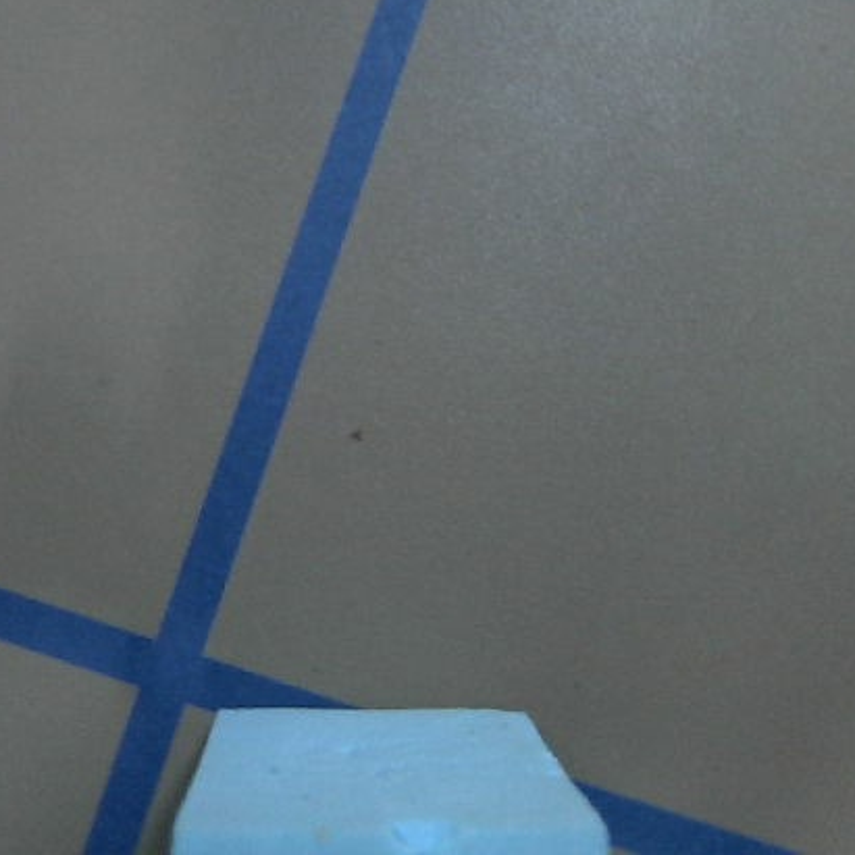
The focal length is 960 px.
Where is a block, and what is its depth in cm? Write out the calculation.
Position in the image: (292, 781)
Edges: (194, 782), (571, 782)
Apparent size = 571 − 194 = 377 px
Physical size ≈ 5.9 cm
Distance = focal length × physical size / apparent size = 960 × 5.9 / 377 = 15.0 cm
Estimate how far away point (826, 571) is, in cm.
19.2
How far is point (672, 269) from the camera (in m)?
0.20
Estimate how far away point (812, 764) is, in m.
0.19
